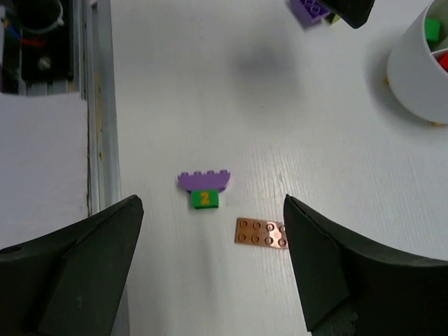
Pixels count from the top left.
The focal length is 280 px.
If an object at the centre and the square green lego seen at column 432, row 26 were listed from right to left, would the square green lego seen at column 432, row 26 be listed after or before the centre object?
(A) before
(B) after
(A) before

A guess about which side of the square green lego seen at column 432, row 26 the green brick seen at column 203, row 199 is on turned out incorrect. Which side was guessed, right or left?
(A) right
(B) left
(A) right

